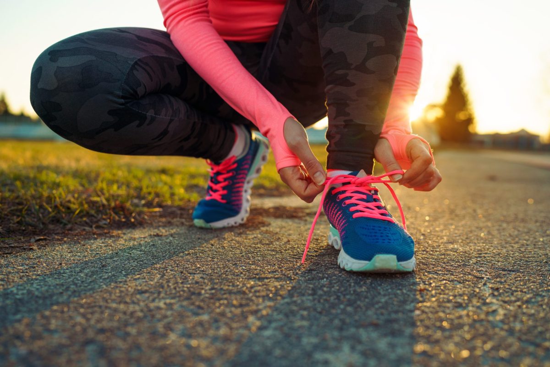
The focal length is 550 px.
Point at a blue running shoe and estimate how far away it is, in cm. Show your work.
Pixel: (365, 225)
Edge pixels: (332, 178), (395, 271)
Size in the image = sqrt((395 - 332)^2 + (271 - 178)^2) = 112 px
True size: about 14.5 cm
Depth = focal length * true size / size in the image = 550 * 14.5 / 112 = 71.2 cm
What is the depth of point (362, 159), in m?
0.752
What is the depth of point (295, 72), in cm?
91.9
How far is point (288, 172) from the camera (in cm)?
71.0
